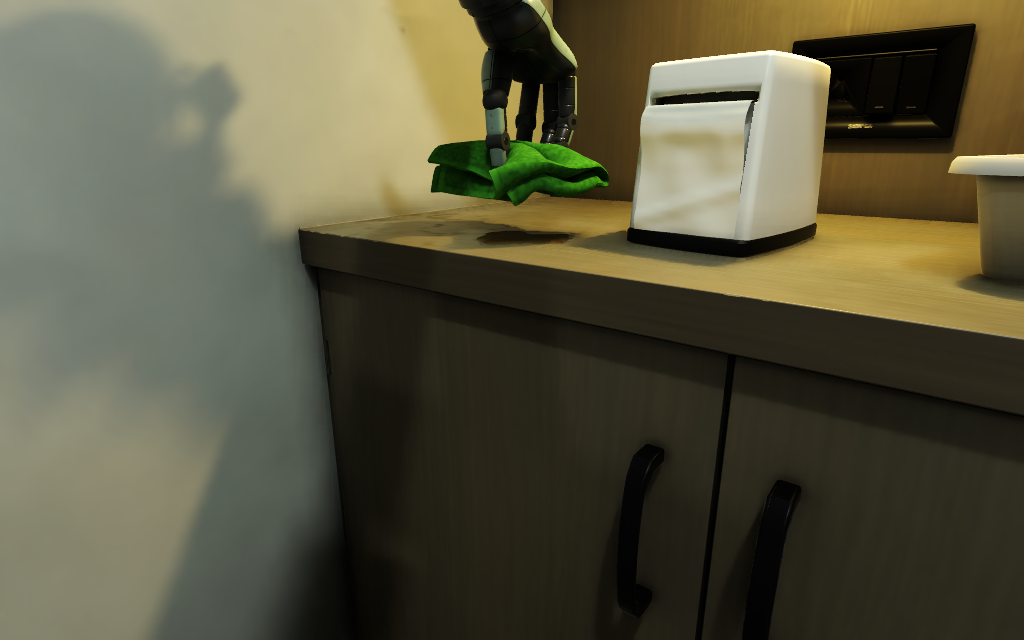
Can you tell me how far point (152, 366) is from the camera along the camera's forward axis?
494mm

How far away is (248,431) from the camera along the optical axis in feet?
1.89

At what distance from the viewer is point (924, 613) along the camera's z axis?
312 millimetres

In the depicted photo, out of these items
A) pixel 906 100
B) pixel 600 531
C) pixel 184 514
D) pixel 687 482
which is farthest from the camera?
pixel 906 100

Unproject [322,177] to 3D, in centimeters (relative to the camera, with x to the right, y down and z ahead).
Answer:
(-19.8, -14.9, 59.1)

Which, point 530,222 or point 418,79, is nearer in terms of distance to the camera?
point 530,222

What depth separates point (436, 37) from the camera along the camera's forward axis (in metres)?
0.68

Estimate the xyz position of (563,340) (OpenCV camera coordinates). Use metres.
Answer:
(0.038, 0.015, 0.419)

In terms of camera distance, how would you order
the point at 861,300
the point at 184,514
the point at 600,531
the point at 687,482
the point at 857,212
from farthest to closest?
the point at 857,212 → the point at 184,514 → the point at 600,531 → the point at 687,482 → the point at 861,300

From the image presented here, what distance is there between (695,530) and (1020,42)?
1.896 feet

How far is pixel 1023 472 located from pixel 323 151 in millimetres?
595

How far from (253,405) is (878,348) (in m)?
0.54

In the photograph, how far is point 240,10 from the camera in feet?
1.64

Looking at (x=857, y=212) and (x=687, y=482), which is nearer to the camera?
(x=687, y=482)

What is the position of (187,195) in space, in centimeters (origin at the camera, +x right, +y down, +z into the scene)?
(-28.1, -10.8, 49.1)

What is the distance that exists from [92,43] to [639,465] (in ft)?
1.64

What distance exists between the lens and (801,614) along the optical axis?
35.6 cm

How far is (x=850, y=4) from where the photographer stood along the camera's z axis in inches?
24.63

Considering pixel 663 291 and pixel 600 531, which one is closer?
pixel 663 291

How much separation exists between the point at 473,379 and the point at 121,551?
1.140 ft

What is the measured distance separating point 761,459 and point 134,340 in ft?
1.62

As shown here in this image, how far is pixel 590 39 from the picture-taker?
32.23 inches

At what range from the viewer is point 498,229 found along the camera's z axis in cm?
57.1
